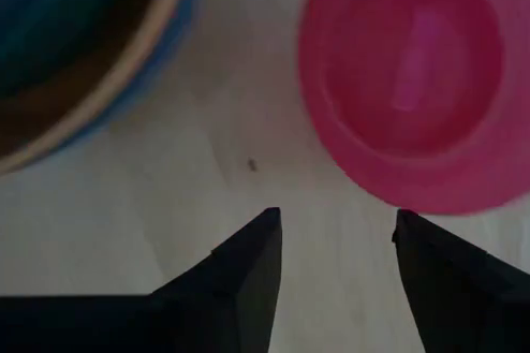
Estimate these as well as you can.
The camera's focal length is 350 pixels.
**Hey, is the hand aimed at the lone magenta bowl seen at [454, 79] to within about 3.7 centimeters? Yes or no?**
no

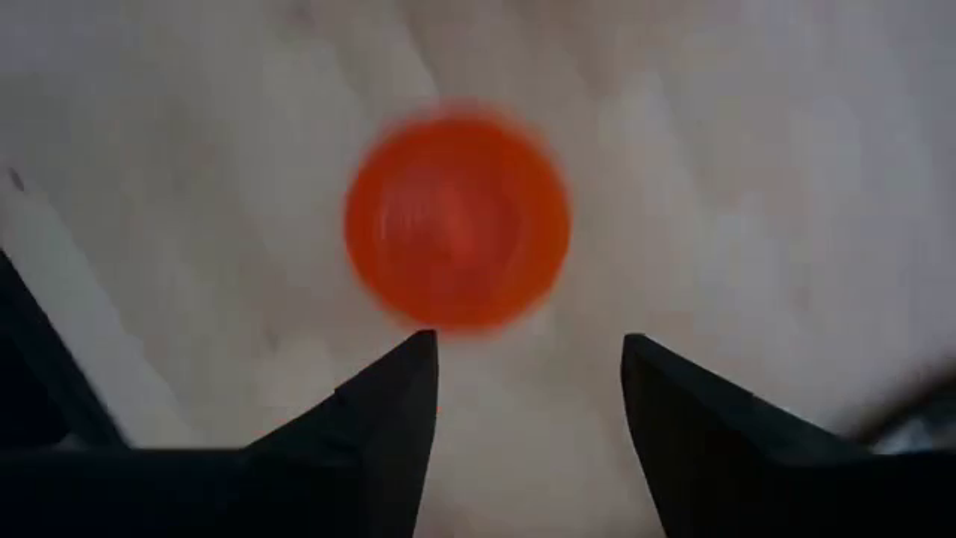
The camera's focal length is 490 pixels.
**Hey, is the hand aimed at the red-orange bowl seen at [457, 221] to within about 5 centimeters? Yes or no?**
yes

